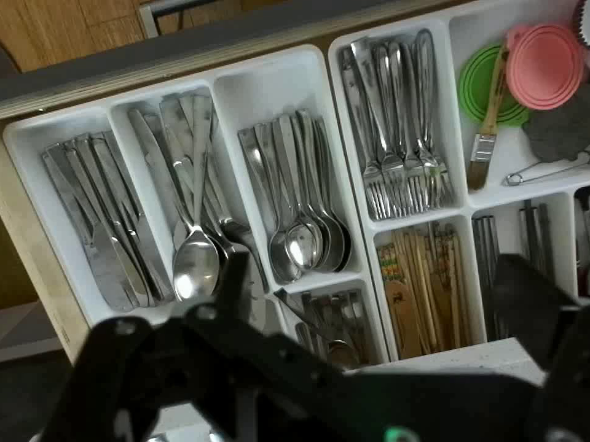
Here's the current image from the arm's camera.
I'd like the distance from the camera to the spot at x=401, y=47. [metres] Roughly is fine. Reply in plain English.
The spot at x=401, y=47 is at a depth of 0.49 m.
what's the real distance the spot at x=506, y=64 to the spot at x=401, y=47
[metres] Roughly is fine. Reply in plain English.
As the crow flies, the spot at x=506, y=64 to the spot at x=401, y=47 is 0.12 m.
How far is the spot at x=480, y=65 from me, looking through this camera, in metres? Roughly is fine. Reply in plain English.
From the look of it, the spot at x=480, y=65 is 0.51 m from the camera.
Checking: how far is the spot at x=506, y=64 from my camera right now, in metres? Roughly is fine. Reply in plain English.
The estimated depth of the spot at x=506, y=64 from the camera is 0.50 m.
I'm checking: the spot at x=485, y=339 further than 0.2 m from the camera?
Yes.
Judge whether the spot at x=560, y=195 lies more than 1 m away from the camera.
No.
